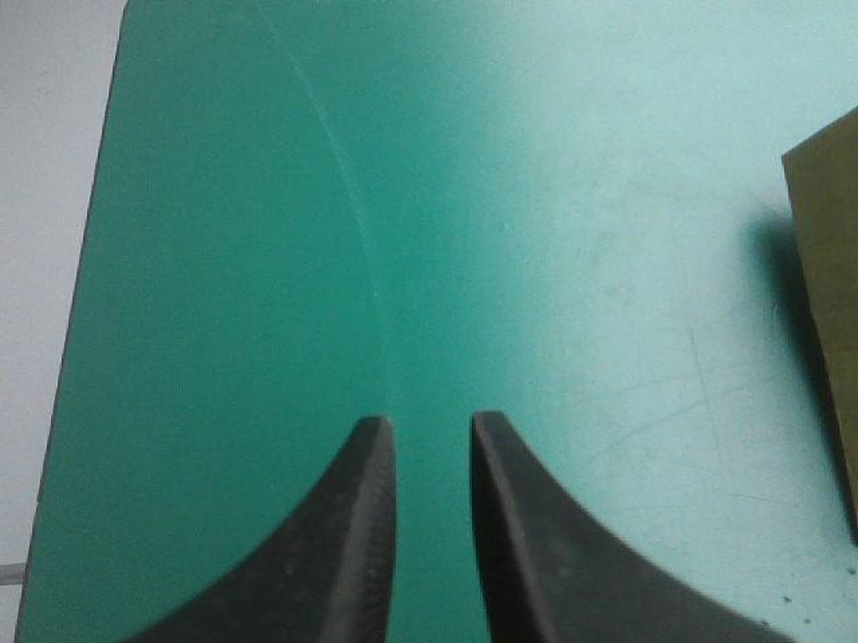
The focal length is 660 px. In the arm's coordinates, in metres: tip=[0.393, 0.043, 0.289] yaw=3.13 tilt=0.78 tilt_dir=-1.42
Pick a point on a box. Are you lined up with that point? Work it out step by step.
Box: at (825, 268)
Spot straight below the gripper: (503, 530)
Gap right in the picture ≈ 0.151 m
Gap up in the picture ≈ 0.103 m
Picture right, in the arm's axes = (cos(yaw), sin(yaw)) = (cos(3.13), sin(3.13)) = (-1.000, 0.012)
Picture up, in the arm's axes = (-sin(yaw), cos(yaw)) = (-0.012, -1.000)
Move = gap right × picture right + gap up × picture up = 0.151 × (-1.000, 0.012) + 0.103 × (-0.012, -1.000) = (-0.152, -0.101) m
Goal = tip + move = (0.393, 0.043) + (-0.152, -0.101) = (0.241, -0.058) m
Length of the move = √((-0.152)² + (-0.101)²) = 0.182 m
Lined up (within 0.02 m)? 0.182 ≥ 0.02, so no
